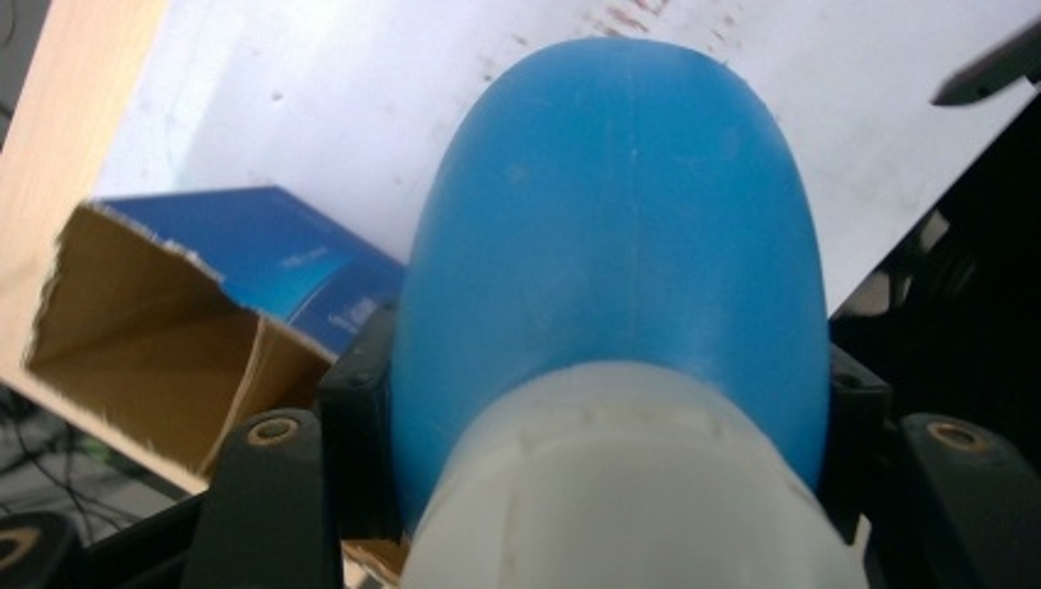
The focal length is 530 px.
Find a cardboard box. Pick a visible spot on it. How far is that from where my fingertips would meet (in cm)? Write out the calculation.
Where the fingertips would meet: pixel (569, 325), depth ≈ 11.2 cm
Cardboard box: pixel (146, 295), depth ≈ 31.7 cm
Forward = object depth − fingertip depth = 31.7 − 11.2 = 20.5 cm
Right of the fingertips ≈ -23.5 cm
Down from the fingertips ≈ -0.6 cm
Straight-line distance = √(forward² + right² + down²) = √(20.5² + (-23.5)² + (-0.6)²) = 31.2 cm
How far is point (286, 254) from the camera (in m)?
0.301
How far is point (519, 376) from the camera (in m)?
0.065
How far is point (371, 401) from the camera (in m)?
0.075
